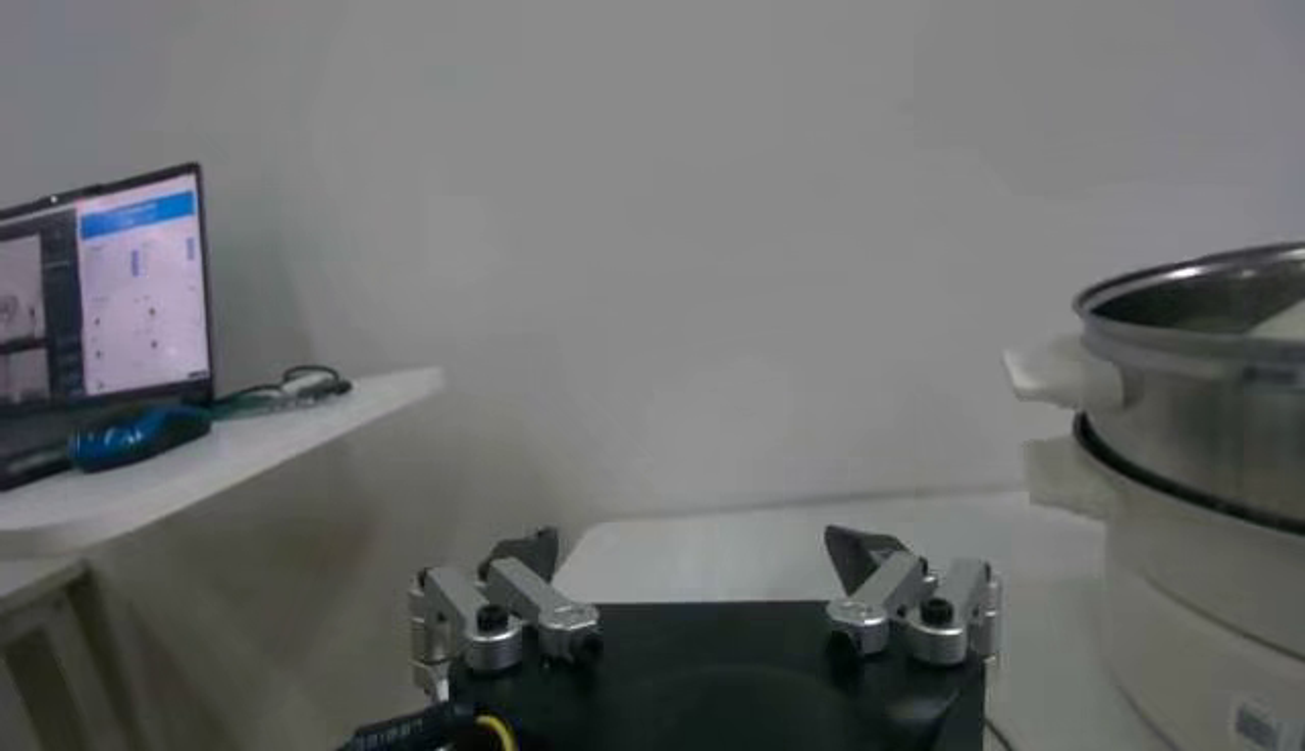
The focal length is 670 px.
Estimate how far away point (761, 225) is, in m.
0.650
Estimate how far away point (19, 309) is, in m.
0.746
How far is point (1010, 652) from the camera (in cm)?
42.2
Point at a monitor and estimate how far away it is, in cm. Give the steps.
Pixel: (107, 331)
Endpoints: (94, 186), (107, 402)
Size in pixels = sqrt((107 - 94)^2 + (402 - 186)^2) = 216 px
True size ≈ 23.8 cm
Depth = focal length * true size / size in pixels = 670 * 23.8 / 216 = 73.8 cm
